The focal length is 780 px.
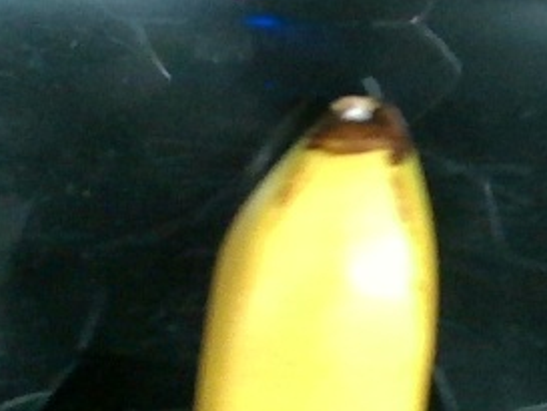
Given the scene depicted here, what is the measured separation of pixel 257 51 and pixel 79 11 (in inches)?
1.26

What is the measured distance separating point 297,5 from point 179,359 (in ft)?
0.232

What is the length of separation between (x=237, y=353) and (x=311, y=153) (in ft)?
0.092

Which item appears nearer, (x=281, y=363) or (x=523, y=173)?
(x=281, y=363)

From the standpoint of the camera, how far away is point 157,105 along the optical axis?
0.139 metres

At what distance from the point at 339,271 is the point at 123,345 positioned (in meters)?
0.066

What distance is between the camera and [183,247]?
0.146 m

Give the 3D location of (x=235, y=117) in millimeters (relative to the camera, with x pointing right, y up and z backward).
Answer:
(-7, 16, -139)

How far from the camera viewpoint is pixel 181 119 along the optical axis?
0.456ft

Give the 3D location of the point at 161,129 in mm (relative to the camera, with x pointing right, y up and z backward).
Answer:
(-20, 14, -140)

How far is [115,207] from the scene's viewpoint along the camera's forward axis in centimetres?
14.4

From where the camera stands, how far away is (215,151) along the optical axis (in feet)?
0.461

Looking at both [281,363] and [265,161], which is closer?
[281,363]

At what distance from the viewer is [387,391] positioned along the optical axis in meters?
0.104

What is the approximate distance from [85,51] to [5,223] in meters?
0.036

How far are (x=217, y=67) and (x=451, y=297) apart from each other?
6.1 cm

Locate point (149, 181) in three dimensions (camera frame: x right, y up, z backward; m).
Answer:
(-0.022, 0.005, -0.143)

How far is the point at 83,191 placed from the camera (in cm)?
14.4

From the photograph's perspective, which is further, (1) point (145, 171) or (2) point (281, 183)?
(1) point (145, 171)

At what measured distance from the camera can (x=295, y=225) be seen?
0.101 meters

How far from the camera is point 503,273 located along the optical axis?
0.474 ft
